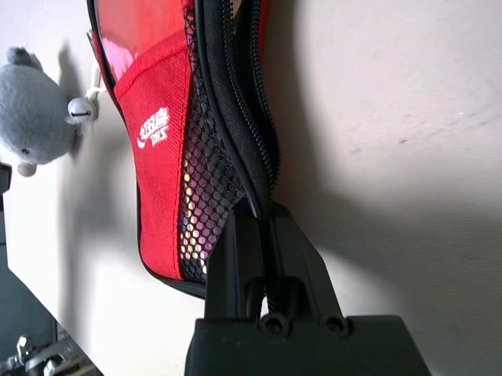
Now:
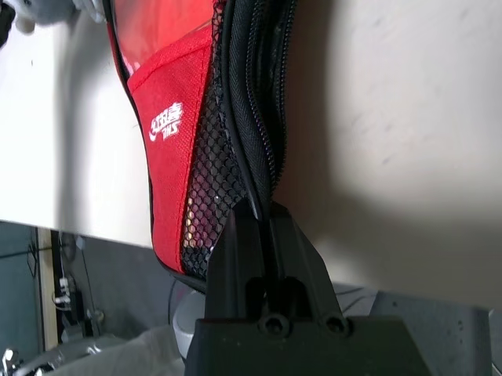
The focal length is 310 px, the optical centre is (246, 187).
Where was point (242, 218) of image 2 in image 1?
on the gripper
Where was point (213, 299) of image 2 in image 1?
on the gripper
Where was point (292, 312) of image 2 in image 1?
on the gripper
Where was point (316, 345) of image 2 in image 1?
on the gripper
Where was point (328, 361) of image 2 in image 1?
on the gripper
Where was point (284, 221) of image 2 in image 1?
on the gripper
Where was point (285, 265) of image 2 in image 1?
on the gripper
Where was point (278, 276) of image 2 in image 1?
on the gripper
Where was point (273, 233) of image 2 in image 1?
on the gripper
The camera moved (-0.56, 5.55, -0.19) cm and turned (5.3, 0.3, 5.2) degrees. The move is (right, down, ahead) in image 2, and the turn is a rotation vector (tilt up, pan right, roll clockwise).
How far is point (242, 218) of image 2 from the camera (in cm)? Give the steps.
Match in image 1: it moves with the camera, so can't triangulate
Estimated depth ~ 11.1 cm
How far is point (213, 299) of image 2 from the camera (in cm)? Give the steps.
Match in image 1: it moves with the camera, so can't triangulate
Estimated depth ~ 8.0 cm
